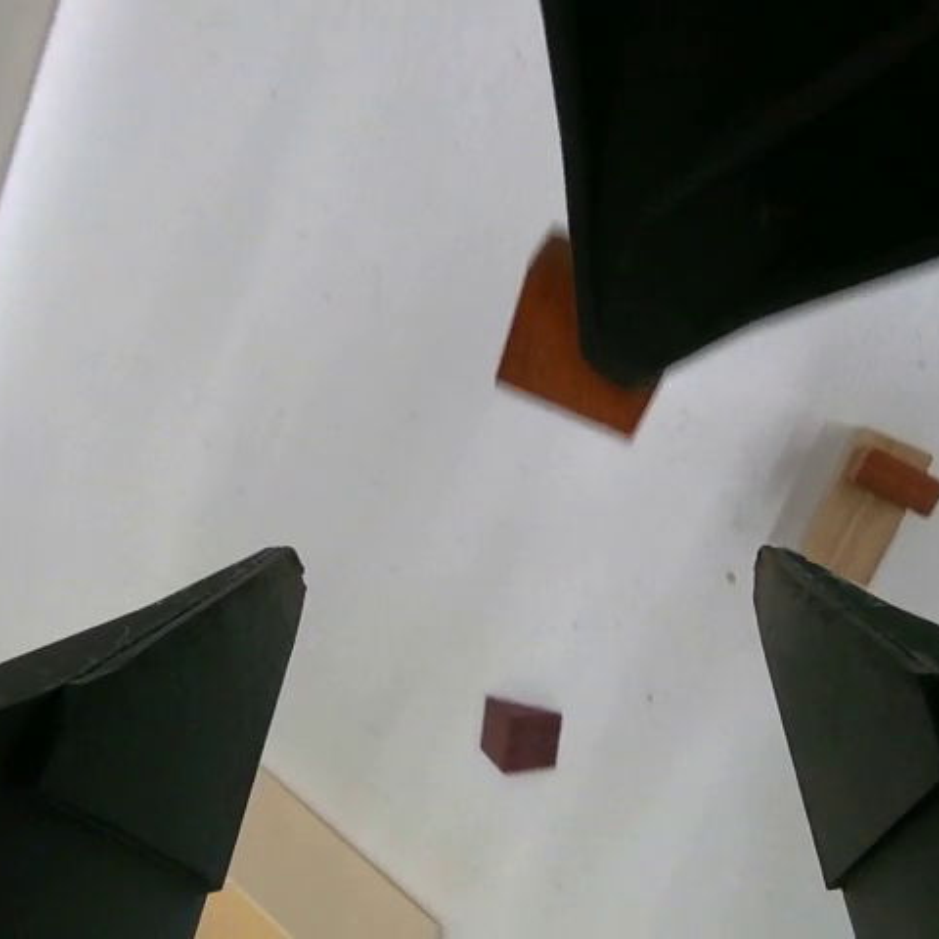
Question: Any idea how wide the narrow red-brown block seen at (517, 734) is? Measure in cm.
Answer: 4 cm

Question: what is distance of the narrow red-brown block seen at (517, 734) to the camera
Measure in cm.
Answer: 37 cm

